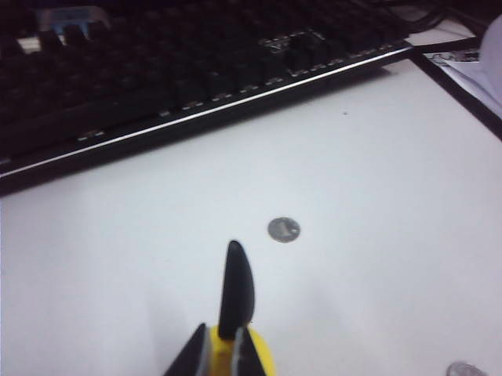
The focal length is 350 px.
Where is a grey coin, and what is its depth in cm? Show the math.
Location: (285, 229)
Opposite edges: (273, 219), (294, 239)
Apparent size = √((294 − 273)² + (239 − 219)²) = 29 px
Real size ≈ 1.8 cm
Depth = focal length × real size / apparent size = 350 × 1.8 / 29 = 21.7 cm
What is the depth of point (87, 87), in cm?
23.9
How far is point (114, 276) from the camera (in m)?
0.181
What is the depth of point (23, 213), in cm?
20.8
